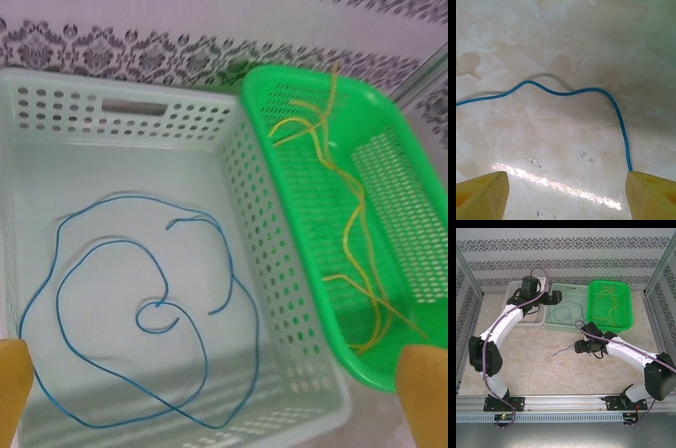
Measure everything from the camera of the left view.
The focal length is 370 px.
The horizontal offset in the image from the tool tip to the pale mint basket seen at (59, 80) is 140 millimeters to the left.
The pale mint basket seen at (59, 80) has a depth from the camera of 328 millimeters.
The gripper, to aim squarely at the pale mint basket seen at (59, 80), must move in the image up.
